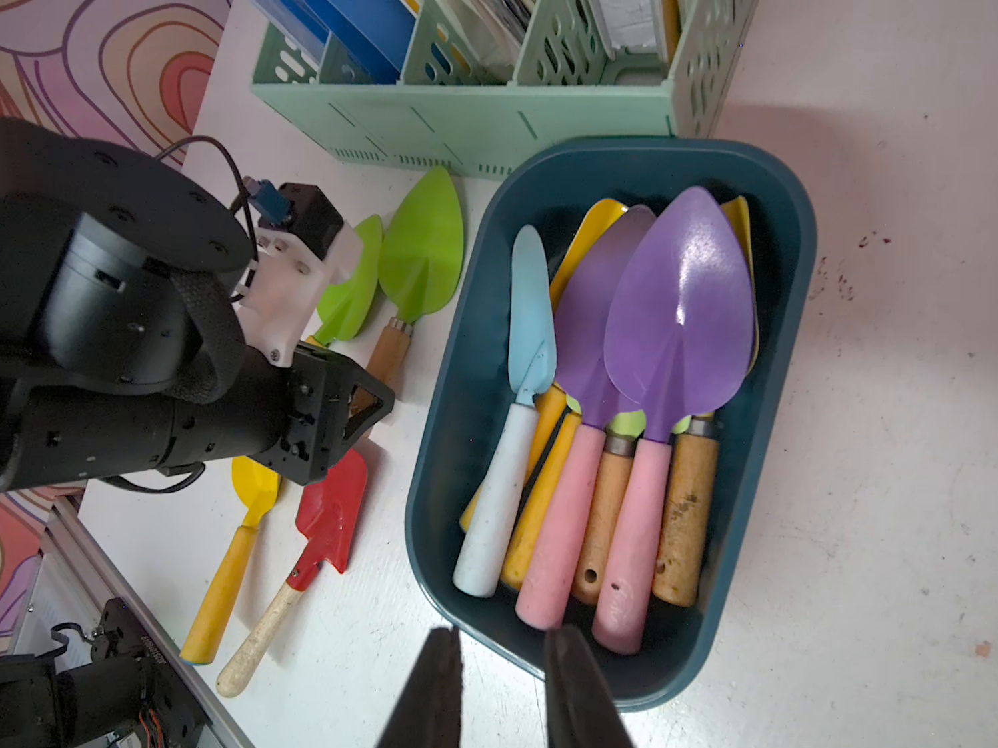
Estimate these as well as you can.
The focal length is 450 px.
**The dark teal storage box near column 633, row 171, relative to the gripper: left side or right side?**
That's right.

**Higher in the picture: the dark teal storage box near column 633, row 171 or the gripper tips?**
The dark teal storage box near column 633, row 171 is higher in the picture.

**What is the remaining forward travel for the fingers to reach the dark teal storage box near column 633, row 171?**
Looks like 7.7 inches.

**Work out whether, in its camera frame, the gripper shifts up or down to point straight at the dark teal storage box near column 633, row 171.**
It has to go up to point at the dark teal storage box near column 633, row 171.

